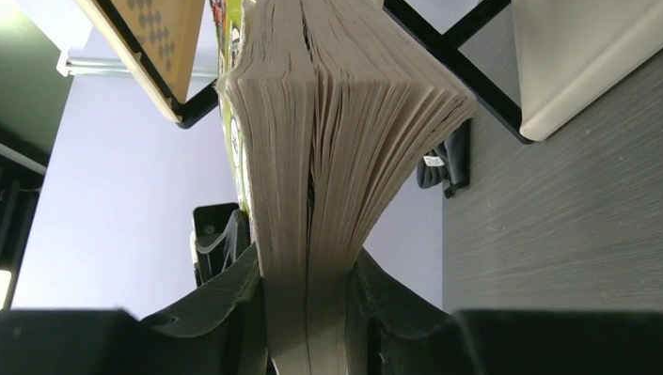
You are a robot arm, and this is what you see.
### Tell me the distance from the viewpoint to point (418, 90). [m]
0.078

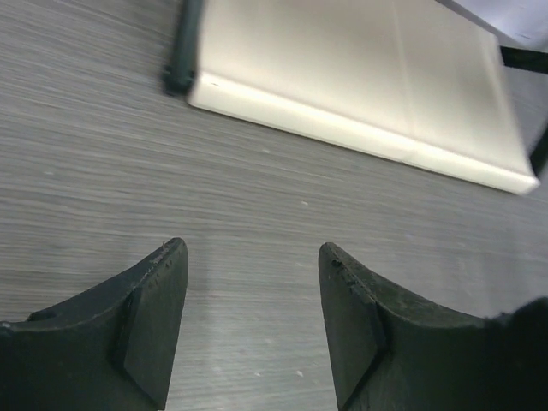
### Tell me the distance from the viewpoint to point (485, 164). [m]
0.431

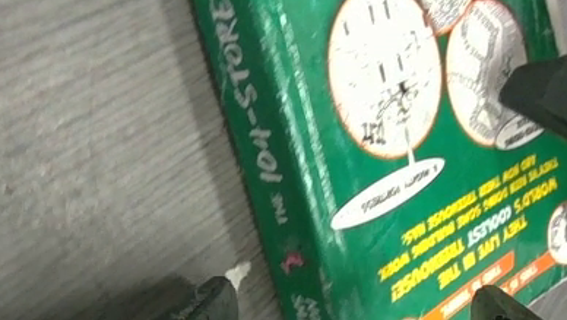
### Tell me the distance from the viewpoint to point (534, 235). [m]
0.206

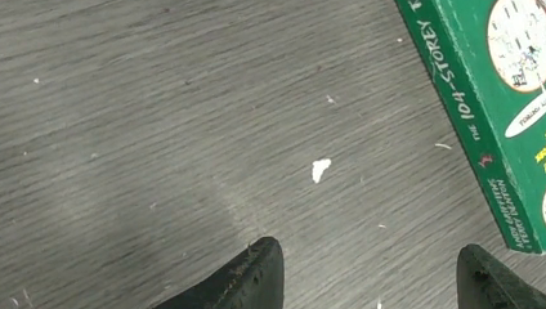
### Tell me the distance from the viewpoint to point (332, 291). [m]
0.214

